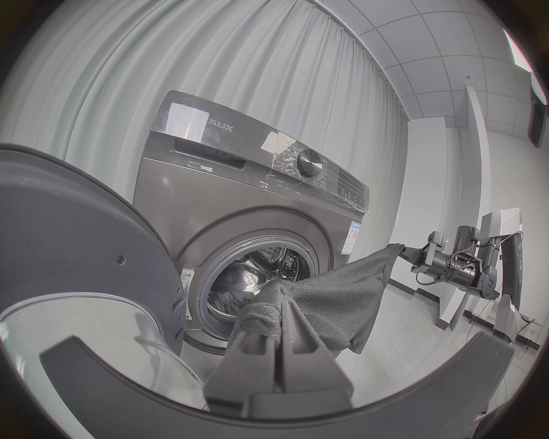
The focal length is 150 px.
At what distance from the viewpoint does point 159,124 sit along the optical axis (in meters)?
0.17

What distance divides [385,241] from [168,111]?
104.33 inches

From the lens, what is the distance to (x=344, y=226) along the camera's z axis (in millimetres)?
418

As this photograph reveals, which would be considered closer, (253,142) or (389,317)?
(253,142)

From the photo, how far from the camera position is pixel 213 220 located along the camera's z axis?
25.0 cm

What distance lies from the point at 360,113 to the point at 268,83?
3.311 feet

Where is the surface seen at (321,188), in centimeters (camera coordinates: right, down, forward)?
(10.6, -7.0, 32.9)

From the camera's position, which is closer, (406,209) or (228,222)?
(228,222)

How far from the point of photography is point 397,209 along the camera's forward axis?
1.98m

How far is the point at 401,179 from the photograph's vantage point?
6.198 feet

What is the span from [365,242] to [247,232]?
1.76 meters

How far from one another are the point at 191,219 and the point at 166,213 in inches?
1.72

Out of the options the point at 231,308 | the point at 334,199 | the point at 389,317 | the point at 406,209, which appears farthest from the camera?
the point at 406,209

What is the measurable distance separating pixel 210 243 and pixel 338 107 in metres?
1.41

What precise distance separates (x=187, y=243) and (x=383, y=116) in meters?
2.34

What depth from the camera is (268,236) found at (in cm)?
31.8

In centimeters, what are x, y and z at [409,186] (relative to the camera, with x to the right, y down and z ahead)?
(222.8, -53.8, 188.5)

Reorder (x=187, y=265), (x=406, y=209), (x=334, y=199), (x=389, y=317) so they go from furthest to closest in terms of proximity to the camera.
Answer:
(x=406, y=209) → (x=389, y=317) → (x=334, y=199) → (x=187, y=265)

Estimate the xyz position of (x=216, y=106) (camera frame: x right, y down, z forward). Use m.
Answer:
(-0.101, -0.193, 0.206)

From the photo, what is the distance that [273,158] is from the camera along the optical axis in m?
0.27

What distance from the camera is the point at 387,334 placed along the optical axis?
0.78m

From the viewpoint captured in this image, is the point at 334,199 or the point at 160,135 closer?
the point at 160,135

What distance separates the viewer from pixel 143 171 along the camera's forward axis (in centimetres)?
17.9
